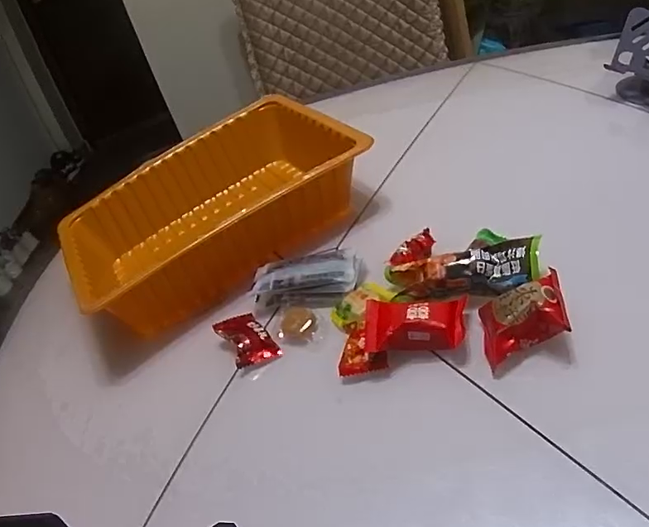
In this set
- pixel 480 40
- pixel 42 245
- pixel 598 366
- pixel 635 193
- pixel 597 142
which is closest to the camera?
pixel 598 366

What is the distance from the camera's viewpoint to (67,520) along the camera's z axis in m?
0.395

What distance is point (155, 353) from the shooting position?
0.501 metres

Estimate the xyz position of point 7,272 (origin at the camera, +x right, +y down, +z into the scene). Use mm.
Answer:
(-1362, -21, 2399)

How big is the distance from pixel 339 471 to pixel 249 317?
0.534 feet

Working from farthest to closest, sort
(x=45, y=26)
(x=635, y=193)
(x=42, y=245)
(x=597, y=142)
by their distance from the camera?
1. (x=45, y=26)
2. (x=42, y=245)
3. (x=597, y=142)
4. (x=635, y=193)

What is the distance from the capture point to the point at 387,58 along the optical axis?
133.0 cm

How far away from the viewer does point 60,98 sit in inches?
124.54

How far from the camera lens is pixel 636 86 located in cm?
61.2

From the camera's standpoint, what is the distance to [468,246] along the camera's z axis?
452 mm

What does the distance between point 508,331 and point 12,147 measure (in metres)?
3.048

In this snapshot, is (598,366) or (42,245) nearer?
(598,366)

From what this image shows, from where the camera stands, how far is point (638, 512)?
269 mm

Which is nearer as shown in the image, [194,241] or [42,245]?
[194,241]

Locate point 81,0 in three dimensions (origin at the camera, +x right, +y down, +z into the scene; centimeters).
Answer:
(-130.6, -139.8, 285.3)

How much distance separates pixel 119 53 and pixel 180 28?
5.626 ft

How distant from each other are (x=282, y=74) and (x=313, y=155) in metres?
0.816

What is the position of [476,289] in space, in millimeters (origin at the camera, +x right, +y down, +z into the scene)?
(104, 17, 416)

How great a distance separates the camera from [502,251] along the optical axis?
1.349 feet

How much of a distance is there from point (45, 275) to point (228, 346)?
0.343m

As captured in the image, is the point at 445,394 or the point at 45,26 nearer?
the point at 445,394

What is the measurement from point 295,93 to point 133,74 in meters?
2.047

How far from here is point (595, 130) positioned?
0.562 m
